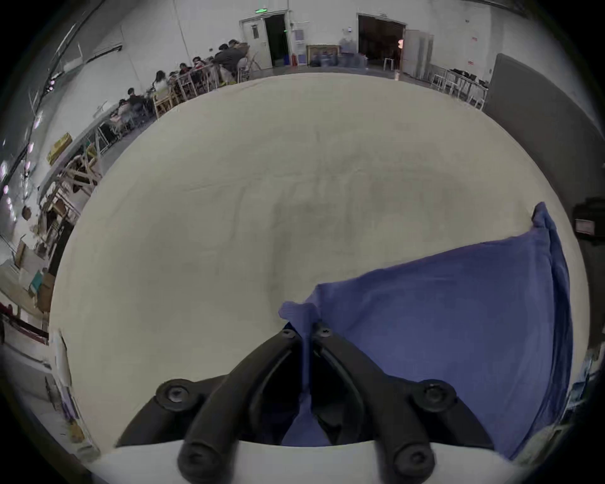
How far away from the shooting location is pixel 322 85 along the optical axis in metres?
0.526
